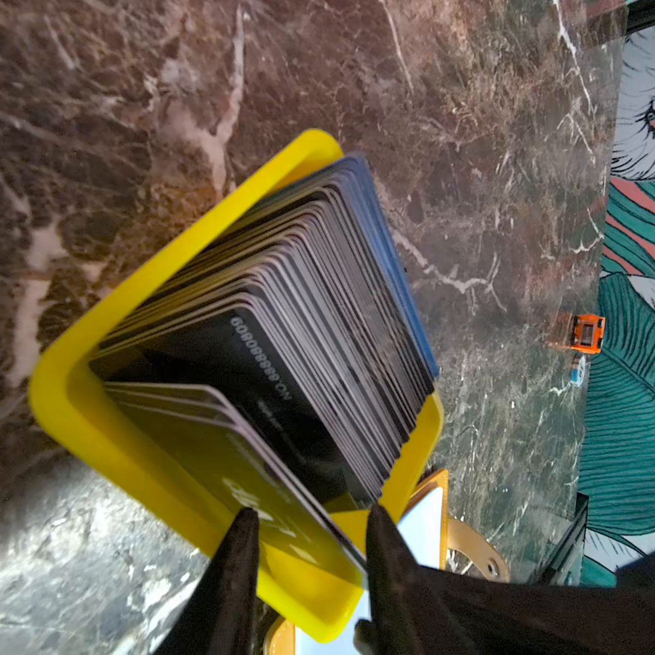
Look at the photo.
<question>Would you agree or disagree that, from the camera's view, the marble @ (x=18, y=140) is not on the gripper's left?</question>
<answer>disagree</answer>
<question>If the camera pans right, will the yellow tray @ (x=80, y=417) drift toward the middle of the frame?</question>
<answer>no</answer>
